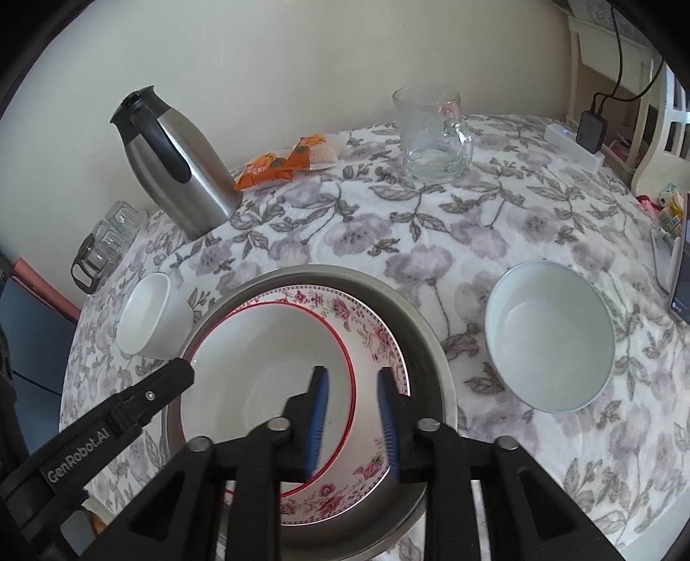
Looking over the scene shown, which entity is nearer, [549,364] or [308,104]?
[549,364]

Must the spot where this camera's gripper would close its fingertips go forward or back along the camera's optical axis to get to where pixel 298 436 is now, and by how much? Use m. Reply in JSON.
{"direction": "back", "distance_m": 0.057}

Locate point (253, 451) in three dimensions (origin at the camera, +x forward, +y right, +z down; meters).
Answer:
(0.061, -0.026, 0.040)

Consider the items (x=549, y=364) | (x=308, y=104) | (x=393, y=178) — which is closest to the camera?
(x=549, y=364)

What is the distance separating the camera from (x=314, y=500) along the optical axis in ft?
0.45

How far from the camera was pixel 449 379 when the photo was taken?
145mm

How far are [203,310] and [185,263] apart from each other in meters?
0.11

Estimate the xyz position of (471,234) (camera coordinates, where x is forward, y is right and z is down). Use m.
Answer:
(0.253, 0.128, -0.074)

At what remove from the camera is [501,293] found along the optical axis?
0.17 meters

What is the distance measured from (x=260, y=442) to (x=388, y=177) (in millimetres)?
340

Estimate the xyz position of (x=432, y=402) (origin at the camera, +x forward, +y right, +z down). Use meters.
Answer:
(0.146, 0.049, 0.059)

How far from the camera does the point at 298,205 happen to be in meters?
0.34

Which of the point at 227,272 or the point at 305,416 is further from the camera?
the point at 227,272

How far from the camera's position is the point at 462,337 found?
208mm

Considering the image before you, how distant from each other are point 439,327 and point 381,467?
0.418ft

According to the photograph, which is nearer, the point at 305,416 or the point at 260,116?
the point at 305,416

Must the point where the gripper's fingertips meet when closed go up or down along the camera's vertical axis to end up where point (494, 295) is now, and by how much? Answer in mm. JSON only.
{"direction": "up", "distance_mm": 43}

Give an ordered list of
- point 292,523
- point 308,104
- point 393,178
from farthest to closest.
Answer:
point 308,104, point 393,178, point 292,523

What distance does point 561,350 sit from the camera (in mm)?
162

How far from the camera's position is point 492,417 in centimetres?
17.1

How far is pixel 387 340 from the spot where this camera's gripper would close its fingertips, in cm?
5.1

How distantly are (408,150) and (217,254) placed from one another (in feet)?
0.96

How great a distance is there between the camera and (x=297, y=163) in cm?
35.4

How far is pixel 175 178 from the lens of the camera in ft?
0.82

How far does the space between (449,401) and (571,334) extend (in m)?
0.13

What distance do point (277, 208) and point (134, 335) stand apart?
271 millimetres

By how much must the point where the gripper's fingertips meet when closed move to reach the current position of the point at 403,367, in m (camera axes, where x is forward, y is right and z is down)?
(0.028, 0.032, 0.002)
